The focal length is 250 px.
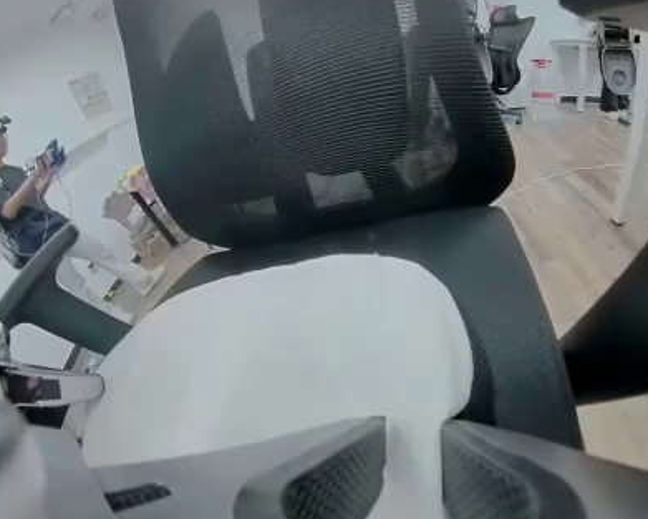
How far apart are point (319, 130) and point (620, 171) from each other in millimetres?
1615

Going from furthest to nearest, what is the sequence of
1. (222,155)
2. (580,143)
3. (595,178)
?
1. (580,143)
2. (595,178)
3. (222,155)

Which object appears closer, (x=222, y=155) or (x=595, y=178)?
(x=222, y=155)

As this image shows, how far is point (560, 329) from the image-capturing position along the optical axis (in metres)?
0.436

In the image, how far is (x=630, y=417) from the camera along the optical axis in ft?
0.710

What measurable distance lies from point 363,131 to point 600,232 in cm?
98.0

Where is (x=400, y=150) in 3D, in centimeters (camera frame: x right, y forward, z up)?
(7.0, 23.7, 11.1)

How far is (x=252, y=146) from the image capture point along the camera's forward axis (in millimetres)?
294

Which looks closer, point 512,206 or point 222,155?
point 222,155

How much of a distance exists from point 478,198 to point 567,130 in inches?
85.19

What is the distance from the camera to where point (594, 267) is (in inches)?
19.13

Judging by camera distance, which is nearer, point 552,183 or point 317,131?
point 317,131

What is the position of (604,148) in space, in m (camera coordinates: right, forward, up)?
(1.682, 0.920, 0.841)

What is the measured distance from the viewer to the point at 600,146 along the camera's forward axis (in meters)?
0.945

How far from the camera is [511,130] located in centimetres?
155.1

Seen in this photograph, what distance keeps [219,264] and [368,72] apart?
1.100 feet

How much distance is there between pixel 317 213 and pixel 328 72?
157 mm

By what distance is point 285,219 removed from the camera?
34.7 centimetres

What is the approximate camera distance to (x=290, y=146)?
0.911ft

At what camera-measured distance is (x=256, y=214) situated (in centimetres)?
35.8

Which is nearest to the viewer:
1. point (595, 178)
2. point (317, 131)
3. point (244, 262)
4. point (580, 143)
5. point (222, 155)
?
point (317, 131)

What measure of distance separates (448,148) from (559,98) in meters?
3.437

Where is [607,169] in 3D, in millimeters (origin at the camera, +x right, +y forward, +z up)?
(1415, 763, 574)
